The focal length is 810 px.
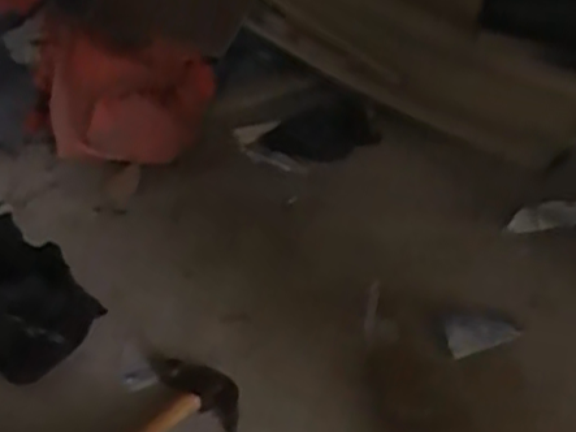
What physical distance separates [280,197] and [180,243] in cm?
18.3

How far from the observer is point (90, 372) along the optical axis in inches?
39.12

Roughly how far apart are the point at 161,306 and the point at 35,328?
28.2 cm

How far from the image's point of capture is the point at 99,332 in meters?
1.087

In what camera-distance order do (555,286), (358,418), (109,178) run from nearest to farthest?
(358,418) → (555,286) → (109,178)

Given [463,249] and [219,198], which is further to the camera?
[219,198]

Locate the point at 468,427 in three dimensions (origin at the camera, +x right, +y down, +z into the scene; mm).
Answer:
(186, 218, 836)

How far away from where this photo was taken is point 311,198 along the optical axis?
52.16 inches

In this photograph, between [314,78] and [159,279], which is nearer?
[159,279]

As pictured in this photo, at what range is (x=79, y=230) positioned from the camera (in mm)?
1305

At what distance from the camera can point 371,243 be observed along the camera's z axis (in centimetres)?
112.6

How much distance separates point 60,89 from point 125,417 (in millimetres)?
824

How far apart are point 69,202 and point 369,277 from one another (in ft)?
1.862

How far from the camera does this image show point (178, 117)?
1499 millimetres

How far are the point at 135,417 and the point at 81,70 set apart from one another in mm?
844

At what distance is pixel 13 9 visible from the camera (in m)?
1.650

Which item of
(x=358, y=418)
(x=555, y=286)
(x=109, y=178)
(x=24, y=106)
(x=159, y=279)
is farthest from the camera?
(x=24, y=106)

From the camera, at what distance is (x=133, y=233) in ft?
4.323

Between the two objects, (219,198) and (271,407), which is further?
(219,198)

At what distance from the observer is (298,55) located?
5.026ft

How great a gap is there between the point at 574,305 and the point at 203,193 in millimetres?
658

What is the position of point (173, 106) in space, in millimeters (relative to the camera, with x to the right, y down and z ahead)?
(-212, -204, 1506)

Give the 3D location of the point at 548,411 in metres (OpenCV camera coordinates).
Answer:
(0.295, 0.222, 0.922)
